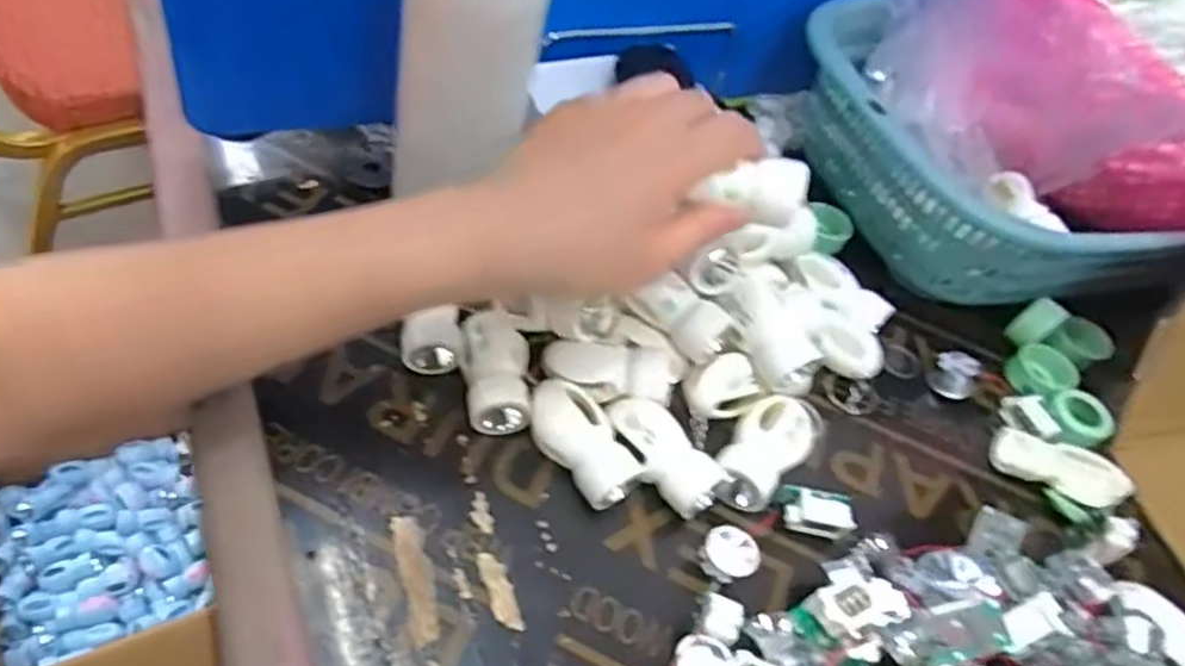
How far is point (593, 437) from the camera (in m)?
0.366
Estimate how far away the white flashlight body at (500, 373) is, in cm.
39.9
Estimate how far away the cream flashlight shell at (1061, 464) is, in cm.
42.4
